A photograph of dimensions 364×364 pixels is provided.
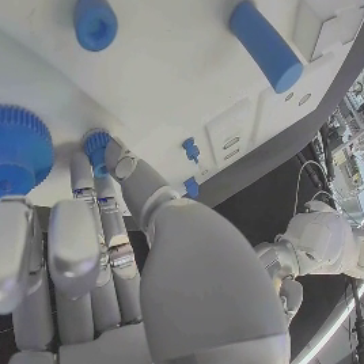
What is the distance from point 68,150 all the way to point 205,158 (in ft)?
0.60

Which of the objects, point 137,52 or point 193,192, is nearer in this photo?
point 137,52

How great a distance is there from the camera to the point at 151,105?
0.353 feet

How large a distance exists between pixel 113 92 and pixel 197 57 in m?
0.05

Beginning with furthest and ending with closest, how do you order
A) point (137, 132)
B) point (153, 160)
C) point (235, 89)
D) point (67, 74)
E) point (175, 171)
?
point (175, 171)
point (153, 160)
point (235, 89)
point (137, 132)
point (67, 74)

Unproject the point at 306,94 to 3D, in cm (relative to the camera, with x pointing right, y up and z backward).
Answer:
(17.2, 10.0, -21.7)

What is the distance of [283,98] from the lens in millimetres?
198

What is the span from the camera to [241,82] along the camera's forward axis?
6.00 inches

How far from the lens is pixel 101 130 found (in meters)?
0.12

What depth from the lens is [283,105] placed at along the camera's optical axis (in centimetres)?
21.5

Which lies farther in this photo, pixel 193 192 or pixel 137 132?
pixel 193 192

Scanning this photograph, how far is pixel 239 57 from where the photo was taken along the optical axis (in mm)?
108

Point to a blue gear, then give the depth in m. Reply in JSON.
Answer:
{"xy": [1, 151], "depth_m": 0.063}

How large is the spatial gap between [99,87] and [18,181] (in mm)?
63

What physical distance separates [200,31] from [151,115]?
52mm

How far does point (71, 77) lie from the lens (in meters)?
0.07

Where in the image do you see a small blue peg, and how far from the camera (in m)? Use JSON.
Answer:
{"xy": [95, 142], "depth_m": 0.111}

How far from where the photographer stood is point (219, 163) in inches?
10.85

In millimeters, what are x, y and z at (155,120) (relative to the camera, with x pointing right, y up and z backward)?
(-17, 34, -121)
